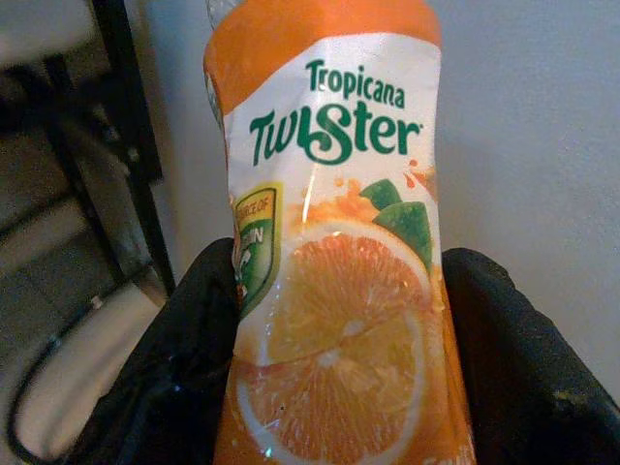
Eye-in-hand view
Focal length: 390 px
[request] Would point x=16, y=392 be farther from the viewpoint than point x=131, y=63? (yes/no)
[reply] Yes
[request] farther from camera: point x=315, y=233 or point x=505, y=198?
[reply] My answer is point x=505, y=198.
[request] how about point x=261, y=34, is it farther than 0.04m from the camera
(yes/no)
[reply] Yes
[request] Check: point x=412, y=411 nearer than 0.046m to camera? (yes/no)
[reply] No
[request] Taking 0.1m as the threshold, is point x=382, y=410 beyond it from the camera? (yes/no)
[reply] No
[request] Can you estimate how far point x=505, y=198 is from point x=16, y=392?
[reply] Straight line: 0.805m.
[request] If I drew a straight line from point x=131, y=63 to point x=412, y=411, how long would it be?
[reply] Somewhere around 0.404m.
